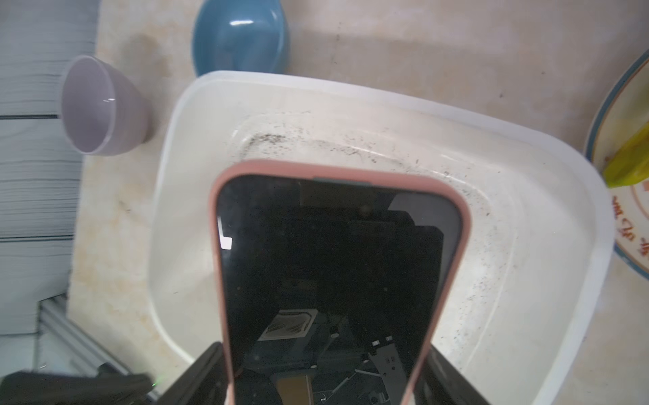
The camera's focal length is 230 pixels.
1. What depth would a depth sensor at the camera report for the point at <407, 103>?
Approximately 15.8 cm.
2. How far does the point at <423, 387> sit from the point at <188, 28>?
Approximately 42.2 cm.
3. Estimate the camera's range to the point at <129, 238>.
Approximately 38.5 cm.
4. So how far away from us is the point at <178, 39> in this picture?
Approximately 31.1 cm.
